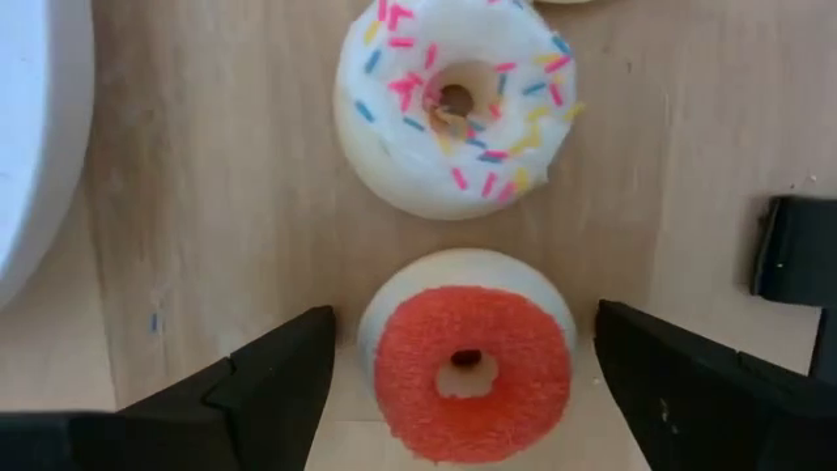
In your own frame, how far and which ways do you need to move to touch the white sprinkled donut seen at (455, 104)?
0.3 cm to the left; 5.2 cm up; 0.2 cm back
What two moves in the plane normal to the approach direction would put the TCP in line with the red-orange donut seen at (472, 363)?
0.2 cm to the right; 0.5 cm down
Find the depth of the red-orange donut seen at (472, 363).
9.7 cm
